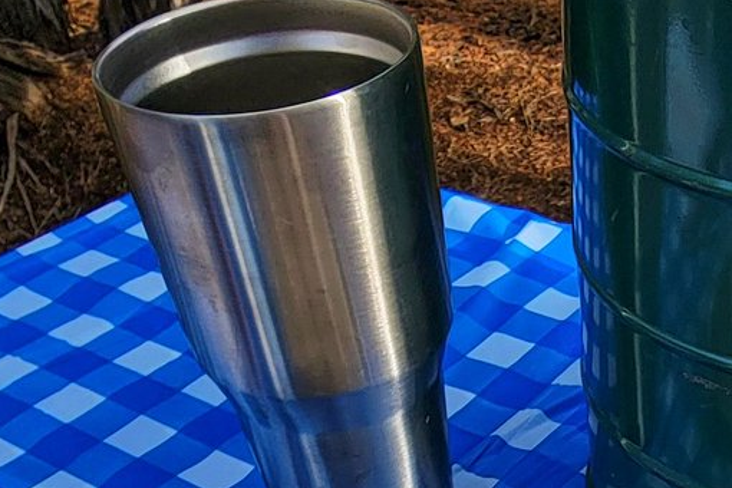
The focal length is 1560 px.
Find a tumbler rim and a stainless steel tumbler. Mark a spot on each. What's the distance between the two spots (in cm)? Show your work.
Tumbler rim: at (254, 25), depth ≈ 50.1 cm
Stainless steel tumbler: at (306, 251), depth ≈ 45.9 cm
Difference in the image plane ≈ 8.0 cm
Depth difference = 50.1 − 45.9 = 4.2 cm
Straight-line distance = √(difference in the image plane² + depth difference²) = √(8.0² + 4.2²) = 9.0 cm
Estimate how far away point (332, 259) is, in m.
0.465
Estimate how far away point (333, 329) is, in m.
0.479
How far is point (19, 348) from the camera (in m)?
0.686
